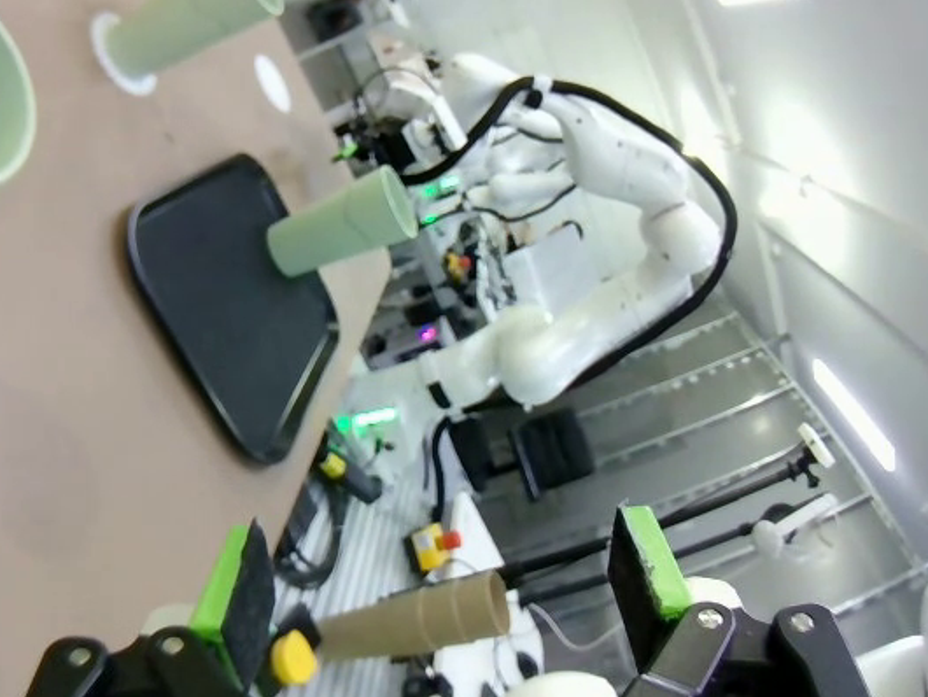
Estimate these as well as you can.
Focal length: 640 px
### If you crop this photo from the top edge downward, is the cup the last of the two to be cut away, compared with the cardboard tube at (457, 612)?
no

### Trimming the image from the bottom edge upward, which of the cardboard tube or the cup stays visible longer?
the cup

